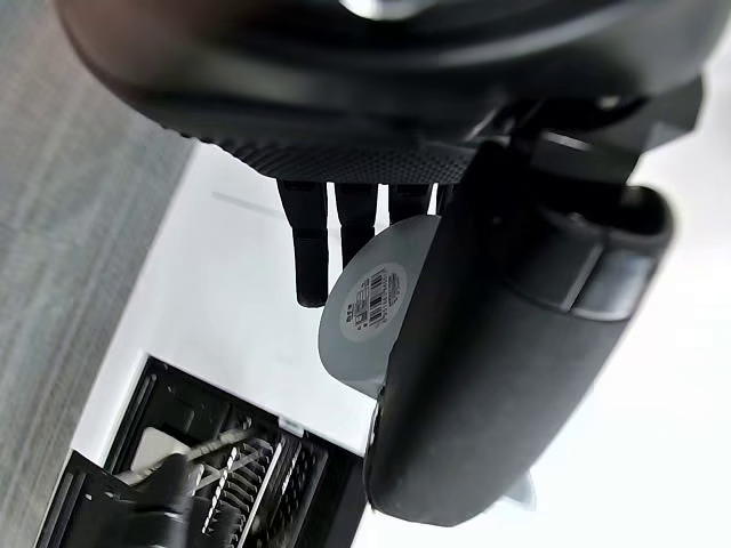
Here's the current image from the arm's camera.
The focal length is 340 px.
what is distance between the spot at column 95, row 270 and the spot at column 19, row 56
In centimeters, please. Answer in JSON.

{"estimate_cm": 39.3}

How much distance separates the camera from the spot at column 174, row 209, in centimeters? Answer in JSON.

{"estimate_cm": 83.6}

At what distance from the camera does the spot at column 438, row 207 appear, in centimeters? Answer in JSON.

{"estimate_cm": 14.1}

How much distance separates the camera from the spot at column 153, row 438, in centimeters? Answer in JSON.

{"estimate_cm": 74.7}

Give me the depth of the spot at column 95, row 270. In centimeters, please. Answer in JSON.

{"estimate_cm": 72.9}

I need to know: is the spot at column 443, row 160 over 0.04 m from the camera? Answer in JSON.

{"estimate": true}

